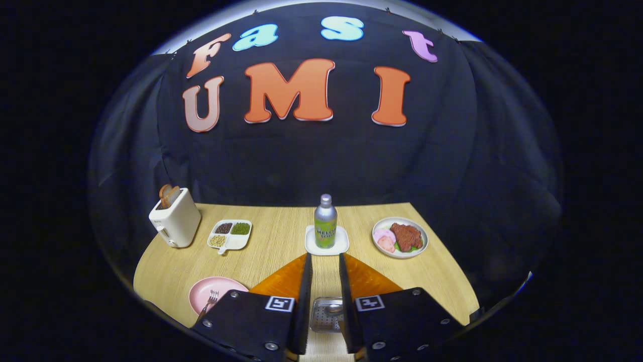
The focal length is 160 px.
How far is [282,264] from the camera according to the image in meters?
0.403

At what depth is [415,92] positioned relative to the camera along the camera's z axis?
0.483m

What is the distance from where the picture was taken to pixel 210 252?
0.406 m

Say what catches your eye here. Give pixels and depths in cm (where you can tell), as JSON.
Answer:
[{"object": "white toaster", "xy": [175, 218]}, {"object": "metal cutlery holder", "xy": [326, 314]}, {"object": "pink plate", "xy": [202, 291]}, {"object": "small white tray", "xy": [340, 245], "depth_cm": 46.5}, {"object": "metal bottle", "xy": [325, 220], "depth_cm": 38.8}]

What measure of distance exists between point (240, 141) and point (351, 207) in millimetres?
578

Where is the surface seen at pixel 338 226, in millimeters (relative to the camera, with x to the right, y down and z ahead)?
(42, 149, 537)

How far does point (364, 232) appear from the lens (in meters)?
0.518

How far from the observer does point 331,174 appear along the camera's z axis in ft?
2.300

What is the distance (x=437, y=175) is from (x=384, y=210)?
36.3cm

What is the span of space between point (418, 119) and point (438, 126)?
11.0 centimetres

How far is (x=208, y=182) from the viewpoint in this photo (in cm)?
77.0

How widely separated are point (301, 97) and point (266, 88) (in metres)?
0.152

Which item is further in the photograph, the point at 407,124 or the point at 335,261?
the point at 407,124

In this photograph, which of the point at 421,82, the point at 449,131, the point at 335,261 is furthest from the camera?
the point at 449,131

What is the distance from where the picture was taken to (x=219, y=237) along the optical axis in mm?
463

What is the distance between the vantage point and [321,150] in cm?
64.3

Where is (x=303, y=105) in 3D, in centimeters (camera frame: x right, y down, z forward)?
(-8.5, -35.2, 54.4)

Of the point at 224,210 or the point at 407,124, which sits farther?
the point at 224,210
